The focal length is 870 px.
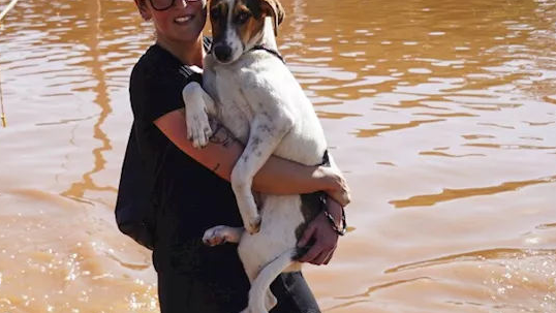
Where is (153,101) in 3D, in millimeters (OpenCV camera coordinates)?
(-357, -157, 2460)

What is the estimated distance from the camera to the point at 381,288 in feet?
15.4

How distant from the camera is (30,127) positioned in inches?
288

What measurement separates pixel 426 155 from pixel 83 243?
2653 mm

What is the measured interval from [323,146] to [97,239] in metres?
2.91

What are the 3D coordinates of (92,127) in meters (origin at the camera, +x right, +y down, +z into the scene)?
(-1.60, -0.25, 7.33)

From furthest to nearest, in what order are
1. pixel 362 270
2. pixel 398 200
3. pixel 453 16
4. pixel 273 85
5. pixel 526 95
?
pixel 453 16
pixel 526 95
pixel 398 200
pixel 362 270
pixel 273 85

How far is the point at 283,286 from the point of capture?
266 cm

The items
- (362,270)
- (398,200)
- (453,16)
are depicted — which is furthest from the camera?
(453,16)

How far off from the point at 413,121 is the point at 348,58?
7.64 ft

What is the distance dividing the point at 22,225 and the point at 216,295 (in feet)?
10.5

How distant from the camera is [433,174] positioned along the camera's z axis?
6.19 meters

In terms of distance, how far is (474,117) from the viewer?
7.33 meters

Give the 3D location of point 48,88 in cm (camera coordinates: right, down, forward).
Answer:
(-232, -70, 857)

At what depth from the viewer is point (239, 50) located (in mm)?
2482

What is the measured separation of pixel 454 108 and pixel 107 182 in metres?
3.06

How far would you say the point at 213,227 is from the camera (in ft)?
8.44

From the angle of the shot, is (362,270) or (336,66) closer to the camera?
(362,270)

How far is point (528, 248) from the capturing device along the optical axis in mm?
5122

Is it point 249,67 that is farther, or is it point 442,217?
point 442,217

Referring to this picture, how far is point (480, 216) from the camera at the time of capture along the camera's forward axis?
554 centimetres

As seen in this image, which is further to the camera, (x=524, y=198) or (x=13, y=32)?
(x=13, y=32)

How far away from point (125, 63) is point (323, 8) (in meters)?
3.76
